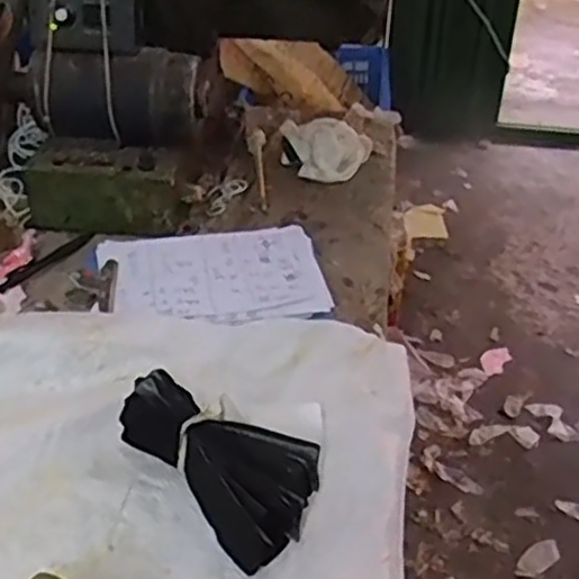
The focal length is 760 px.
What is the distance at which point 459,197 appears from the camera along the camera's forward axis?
7.351 feet

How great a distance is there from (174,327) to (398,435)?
20.8 cm

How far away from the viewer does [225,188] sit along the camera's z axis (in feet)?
2.760

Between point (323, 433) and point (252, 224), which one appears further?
point (252, 224)

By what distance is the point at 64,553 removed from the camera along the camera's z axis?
0.478 meters

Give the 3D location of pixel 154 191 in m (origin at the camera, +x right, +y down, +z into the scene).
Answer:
(-0.132, -0.096, 0.751)

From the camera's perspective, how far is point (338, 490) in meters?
0.519

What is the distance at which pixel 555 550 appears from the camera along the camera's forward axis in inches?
50.08

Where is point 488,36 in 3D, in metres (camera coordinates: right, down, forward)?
(0.571, -0.725, 2.205)

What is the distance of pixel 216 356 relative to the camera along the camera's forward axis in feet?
1.989

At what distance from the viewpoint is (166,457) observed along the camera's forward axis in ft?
1.722

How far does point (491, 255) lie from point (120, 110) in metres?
1.452

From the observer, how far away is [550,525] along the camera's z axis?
1.313 meters

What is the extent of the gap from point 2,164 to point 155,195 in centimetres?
21.3

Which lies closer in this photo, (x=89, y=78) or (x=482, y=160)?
(x=89, y=78)

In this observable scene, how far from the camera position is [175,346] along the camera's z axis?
61.2 centimetres

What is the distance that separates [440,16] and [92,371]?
1.888m

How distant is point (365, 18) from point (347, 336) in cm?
37.3

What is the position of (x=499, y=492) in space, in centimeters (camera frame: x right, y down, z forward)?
(38.1, 36.9, 136.5)

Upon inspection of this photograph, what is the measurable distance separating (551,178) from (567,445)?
1.083 meters

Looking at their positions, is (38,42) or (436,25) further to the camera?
(436,25)

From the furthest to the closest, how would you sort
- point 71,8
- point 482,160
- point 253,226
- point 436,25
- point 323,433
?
point 482,160 > point 436,25 > point 253,226 > point 71,8 > point 323,433

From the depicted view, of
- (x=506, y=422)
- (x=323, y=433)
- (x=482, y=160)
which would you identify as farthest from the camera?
(x=482, y=160)
